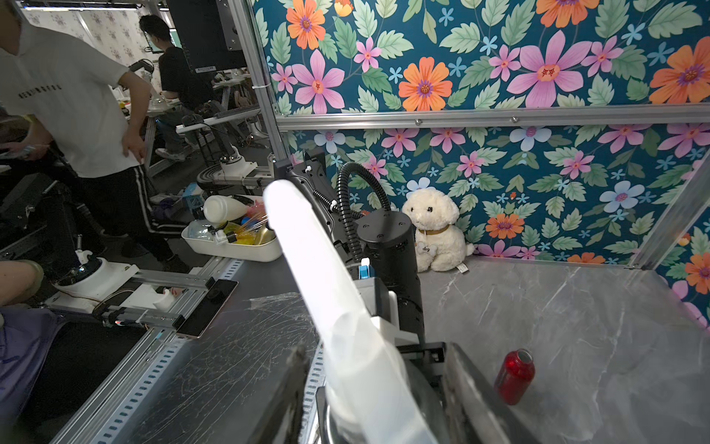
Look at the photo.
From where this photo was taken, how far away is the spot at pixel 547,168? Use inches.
24.4in from the camera.
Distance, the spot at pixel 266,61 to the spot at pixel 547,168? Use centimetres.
Roughly 73.1cm in a straight line.
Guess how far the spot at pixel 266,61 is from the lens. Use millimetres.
It's roughly 596mm from the lens.
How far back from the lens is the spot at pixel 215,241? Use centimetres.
77.9cm from the camera.
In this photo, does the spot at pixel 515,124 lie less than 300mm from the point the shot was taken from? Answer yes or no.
No
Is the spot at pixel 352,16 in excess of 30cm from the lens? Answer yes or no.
Yes
